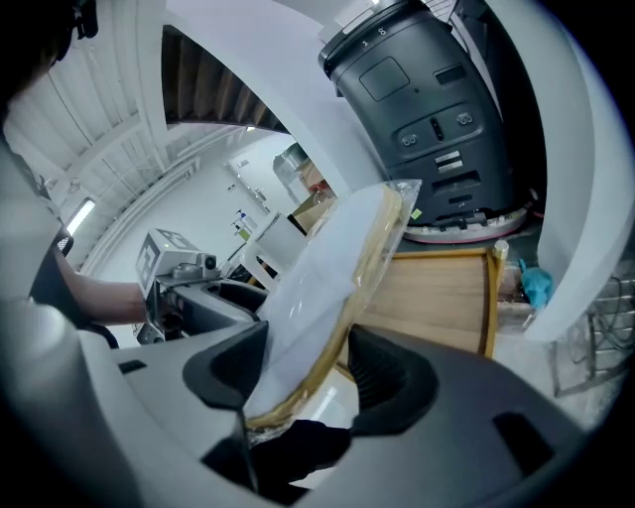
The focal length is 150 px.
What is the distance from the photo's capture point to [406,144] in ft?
1.501

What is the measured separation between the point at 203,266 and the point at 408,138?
743 millimetres

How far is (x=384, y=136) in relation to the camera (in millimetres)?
492

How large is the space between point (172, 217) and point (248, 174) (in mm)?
1855

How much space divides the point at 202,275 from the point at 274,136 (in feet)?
14.553

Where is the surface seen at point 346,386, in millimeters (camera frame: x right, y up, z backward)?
(58, -210, -187)

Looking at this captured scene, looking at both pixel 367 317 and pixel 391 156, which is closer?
pixel 367 317

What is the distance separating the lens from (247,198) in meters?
3.030

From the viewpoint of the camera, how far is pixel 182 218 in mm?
2355

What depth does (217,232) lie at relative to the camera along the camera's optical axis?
107.26 inches

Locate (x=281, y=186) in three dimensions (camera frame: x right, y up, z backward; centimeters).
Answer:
(-69.4, 162.6, -340.2)

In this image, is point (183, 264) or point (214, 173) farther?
point (214, 173)

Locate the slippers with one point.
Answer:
(327, 267)

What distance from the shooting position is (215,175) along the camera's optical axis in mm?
2664

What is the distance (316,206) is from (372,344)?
34.72 inches

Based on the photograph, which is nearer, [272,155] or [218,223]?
[218,223]

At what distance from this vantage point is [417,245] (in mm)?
723

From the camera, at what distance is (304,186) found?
1376 mm
